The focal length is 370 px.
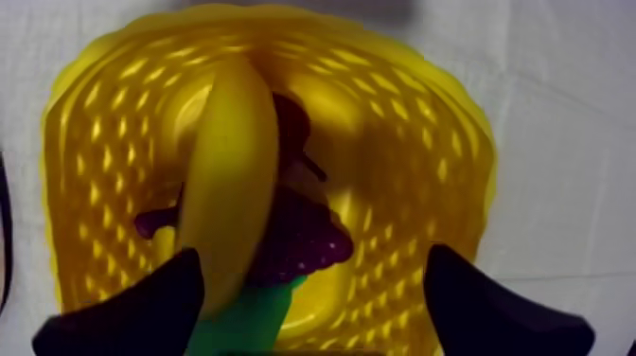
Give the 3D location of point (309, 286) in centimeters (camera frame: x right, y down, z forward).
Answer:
(-1.2, 6.9, 23.2)

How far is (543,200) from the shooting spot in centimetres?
27.6

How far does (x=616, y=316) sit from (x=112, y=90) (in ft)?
1.926

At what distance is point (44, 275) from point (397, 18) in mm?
308

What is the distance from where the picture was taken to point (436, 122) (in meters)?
0.162

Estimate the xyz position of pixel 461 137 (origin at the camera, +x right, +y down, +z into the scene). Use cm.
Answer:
(5.8, -1.8, 15.2)

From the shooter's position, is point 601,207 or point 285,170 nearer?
point 285,170

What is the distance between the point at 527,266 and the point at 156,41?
0.326m

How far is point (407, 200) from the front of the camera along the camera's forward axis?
7.64 inches

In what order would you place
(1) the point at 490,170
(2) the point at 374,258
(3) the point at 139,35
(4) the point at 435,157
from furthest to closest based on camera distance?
(2) the point at 374,258
(4) the point at 435,157
(1) the point at 490,170
(3) the point at 139,35

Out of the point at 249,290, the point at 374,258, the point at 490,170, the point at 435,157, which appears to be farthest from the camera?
the point at 374,258

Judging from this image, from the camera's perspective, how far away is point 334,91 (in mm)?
191

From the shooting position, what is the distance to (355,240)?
0.731 ft

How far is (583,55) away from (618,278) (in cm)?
28.7

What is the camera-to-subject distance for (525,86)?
0.246 m

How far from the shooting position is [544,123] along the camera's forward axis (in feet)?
0.845

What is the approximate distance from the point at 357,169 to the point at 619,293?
1.372 feet

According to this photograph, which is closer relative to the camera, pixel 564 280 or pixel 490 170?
pixel 490 170

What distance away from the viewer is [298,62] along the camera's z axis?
0.556 ft

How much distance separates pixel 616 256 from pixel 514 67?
280 mm

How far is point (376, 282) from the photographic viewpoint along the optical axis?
215mm

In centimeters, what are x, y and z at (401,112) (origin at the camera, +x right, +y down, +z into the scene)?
(3.6, -3.3, 17.8)

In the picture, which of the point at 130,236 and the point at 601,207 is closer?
the point at 130,236
